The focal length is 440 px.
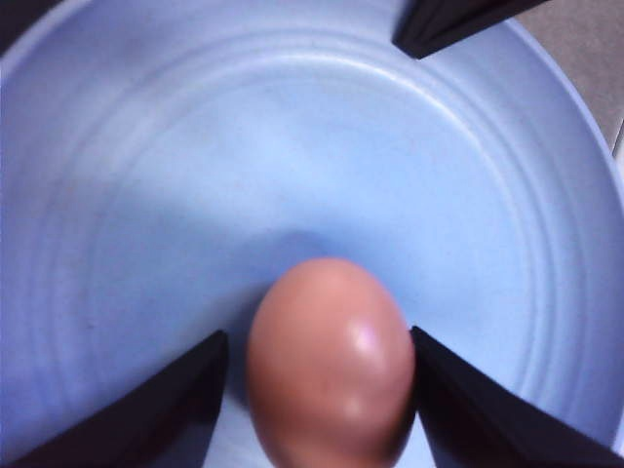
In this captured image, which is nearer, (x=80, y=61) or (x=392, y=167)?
(x=80, y=61)

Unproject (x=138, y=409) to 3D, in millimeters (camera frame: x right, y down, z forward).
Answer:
(-34, 32, 82)

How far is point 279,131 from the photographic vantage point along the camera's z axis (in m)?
0.139

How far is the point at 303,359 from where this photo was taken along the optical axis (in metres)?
0.097

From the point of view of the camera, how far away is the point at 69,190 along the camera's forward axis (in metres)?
0.117

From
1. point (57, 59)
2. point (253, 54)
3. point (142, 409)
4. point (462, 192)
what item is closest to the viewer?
point (142, 409)

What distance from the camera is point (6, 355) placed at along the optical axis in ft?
0.348

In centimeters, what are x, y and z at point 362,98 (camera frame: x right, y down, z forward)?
(1.3, -4.5, 14.9)

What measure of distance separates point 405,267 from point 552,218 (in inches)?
2.24

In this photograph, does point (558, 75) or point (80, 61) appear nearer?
point (80, 61)

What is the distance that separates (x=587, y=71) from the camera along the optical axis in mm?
241

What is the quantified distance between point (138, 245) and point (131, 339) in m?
0.026

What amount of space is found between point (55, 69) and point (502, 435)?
126 millimetres

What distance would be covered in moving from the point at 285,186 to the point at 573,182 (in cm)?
10.1

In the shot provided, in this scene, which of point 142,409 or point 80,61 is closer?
point 142,409

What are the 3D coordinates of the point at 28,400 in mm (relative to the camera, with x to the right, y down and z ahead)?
(-72, 40, 107)

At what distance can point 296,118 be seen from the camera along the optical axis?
14.2 cm

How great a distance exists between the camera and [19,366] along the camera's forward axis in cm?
10.7

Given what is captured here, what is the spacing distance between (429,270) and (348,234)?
1.26 inches

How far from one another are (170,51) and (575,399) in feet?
0.554

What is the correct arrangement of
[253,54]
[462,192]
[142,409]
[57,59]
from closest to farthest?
[142,409] < [57,59] < [253,54] < [462,192]

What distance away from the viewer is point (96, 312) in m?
0.119

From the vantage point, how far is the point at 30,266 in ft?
0.367
